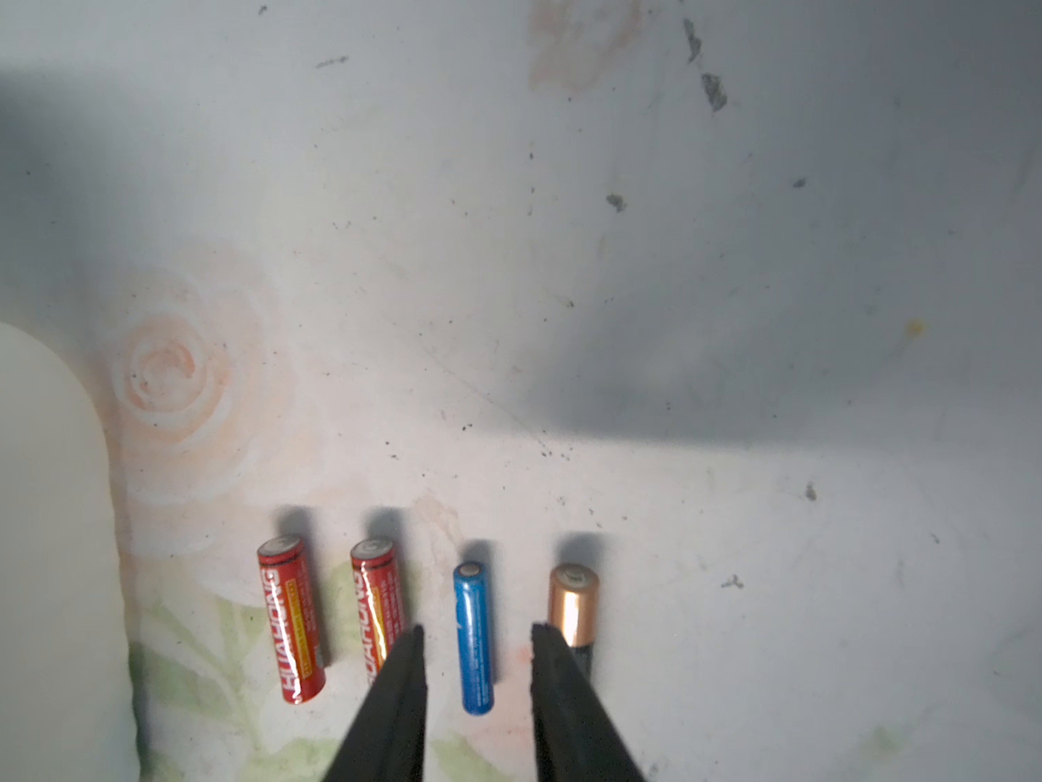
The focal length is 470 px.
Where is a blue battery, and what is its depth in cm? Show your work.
Location: (475, 643)
Edges: (469, 561), (478, 715)
Span in the image = sqrt((478 - 469)^2 + (715 - 561)^2) = 154 px
Real span ≈ 4.6 cm
Depth = focal length * real span / span in the image = 470 * 4.6 / 154 = 14.0 cm
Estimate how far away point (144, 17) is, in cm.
13.2
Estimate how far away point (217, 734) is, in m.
0.17
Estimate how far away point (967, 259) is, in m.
0.12
